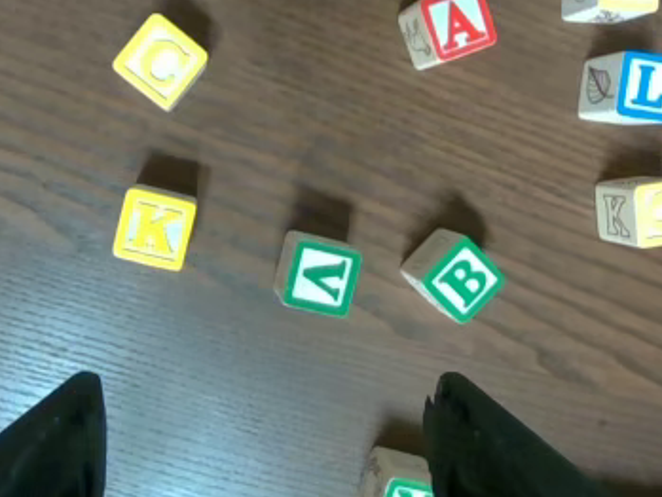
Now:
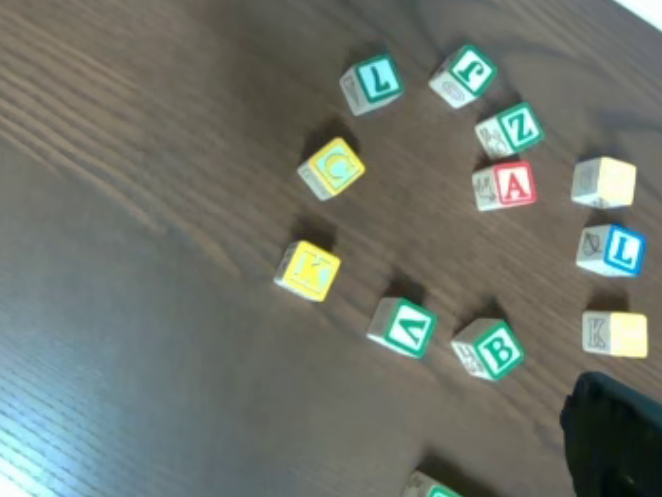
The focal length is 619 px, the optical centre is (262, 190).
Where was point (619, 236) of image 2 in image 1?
[639, 65]
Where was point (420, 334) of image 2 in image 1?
[339, 284]
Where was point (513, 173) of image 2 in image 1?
[454, 5]
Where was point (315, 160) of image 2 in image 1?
[125, 60]
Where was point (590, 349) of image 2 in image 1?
[610, 238]
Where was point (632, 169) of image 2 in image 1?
out of view
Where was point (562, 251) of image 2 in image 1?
[555, 102]
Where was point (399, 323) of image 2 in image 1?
[304, 275]
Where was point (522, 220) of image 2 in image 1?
[488, 70]
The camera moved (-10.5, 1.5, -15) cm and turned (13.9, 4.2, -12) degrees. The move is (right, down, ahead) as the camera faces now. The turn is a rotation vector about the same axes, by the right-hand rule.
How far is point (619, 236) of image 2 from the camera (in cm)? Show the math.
In image 1: (639, 65)
Lens distortion: small
With the camera's turn undone = (639, 65) rotated by (-13.9, -4.2, 12) degrees = (580, 290)
Parallax in y = 290 − 236 = 54 px
Pixels from centre = 290 − 190 = 100 px
Depth = (focal length × move down − pixels from centre × move ahead) ÷ parallax = (619 × 1.5 − 100 × (-15)) ÷ 54 = (928.5 − (-1500)) ÷ 54 = 2428.5 ÷ 54 = 45.0 cm
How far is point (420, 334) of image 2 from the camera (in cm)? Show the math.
In image 1: (339, 284)
Lens distortion: small
With the camera's turn undone = (339, 284) rotated by (-13.9, -4.2, 12) degrees = (258, 455)
Parallax in x = 258 − 420 = -162 px
Pixels from centre = 258 − 262 = -4 px
Depth = (focal length × move right − pixels from centre × move ahead) ÷ parallax = (619 × (-10.5) − (-4) × (-15)) ÷ (-162) = (-6499.5 − 60) ÷ (-162) = -6559.5 ÷ (-162) = 40.5 cm
